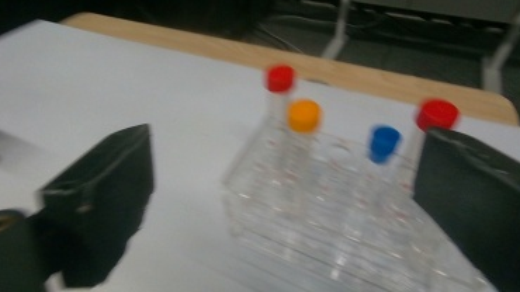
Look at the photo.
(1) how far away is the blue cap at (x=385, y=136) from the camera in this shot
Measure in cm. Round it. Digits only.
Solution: 17
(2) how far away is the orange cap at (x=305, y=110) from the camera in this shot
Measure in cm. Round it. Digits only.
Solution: 18
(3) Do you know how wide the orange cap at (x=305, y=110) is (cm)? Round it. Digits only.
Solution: 2
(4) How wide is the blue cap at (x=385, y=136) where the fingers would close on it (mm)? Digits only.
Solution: 14
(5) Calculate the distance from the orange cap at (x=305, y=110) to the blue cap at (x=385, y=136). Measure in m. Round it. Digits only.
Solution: 0.05
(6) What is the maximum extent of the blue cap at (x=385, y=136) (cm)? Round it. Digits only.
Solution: 2
